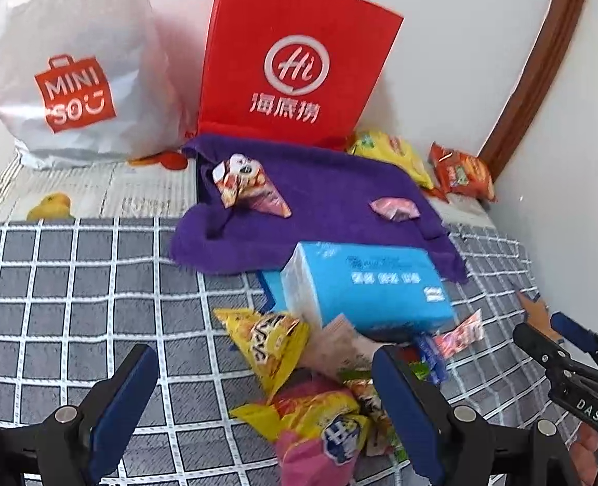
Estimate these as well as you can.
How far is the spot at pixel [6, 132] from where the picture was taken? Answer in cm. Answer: 37.6 centimeters or so.
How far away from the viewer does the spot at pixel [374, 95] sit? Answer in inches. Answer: The camera is 21.6 inches from the spot at pixel [374, 95].
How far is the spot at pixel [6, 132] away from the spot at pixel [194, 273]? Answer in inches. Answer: The distance is about 19.8 inches.
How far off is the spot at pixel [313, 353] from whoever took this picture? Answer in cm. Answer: Roughly 23.2 centimeters from the viewpoint.
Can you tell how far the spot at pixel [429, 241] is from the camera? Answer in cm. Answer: That's 42.9 centimeters.
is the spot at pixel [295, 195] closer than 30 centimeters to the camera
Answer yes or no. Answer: No.
